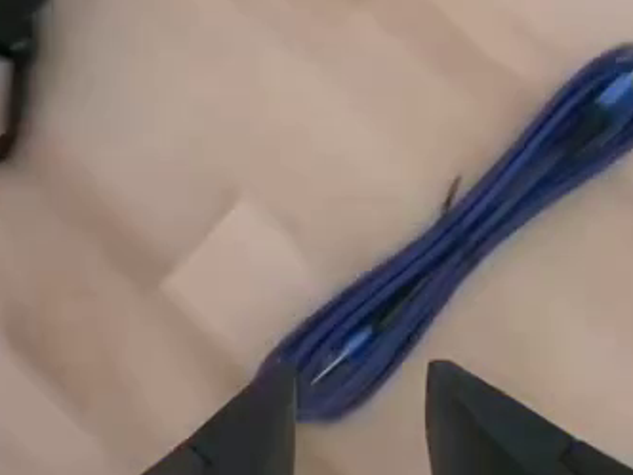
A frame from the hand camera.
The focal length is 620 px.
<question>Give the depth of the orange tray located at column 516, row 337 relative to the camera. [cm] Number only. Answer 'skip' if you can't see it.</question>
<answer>skip</answer>
<question>Locate the wooden table and estimate the distance from the camera (cm). Answer 'skip' if you can't see it.</question>
<answer>column 178, row 67, 22.0 centimeters</answer>
